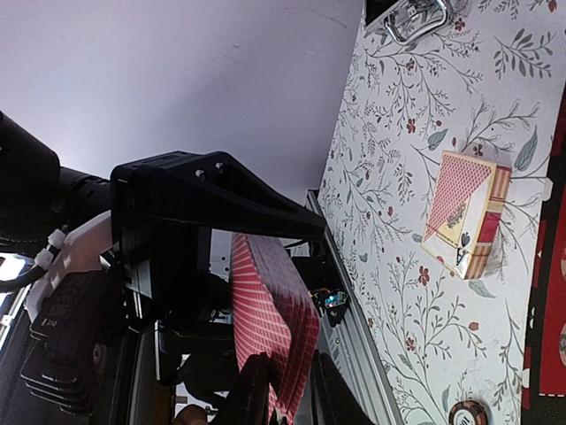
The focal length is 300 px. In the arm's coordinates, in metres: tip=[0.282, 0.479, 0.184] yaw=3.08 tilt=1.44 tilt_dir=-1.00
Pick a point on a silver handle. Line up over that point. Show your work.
Silver handle: pixel (437, 24)
Going straight down, the gripper lands at: (288, 365)
Offset right in the picture: about 0.020 m
Offset up in the picture: about 0.275 m
Picture right, in the arm's axes = (cos(yaw), sin(yaw)) = (cos(3.08), sin(3.08)) = (-0.998, 0.062)
Picture up, in the arm's axes = (-sin(yaw), cos(yaw)) = (-0.062, -0.998)
Move = offset right * picture right + offset up * picture up = 0.020 * (-0.998, 0.062) + 0.275 * (-0.062, -0.998) = (-0.037, -0.273) m
Goal = tip + move = (0.282, 0.479) + (-0.037, -0.273) = (0.245, 0.206) m
Distance to move = sqrt((-0.037)^2 + (-0.273)^2) = 0.275 m
Lined up to begin with (within 0.02 m)? 0.275 >= 0.02, so no
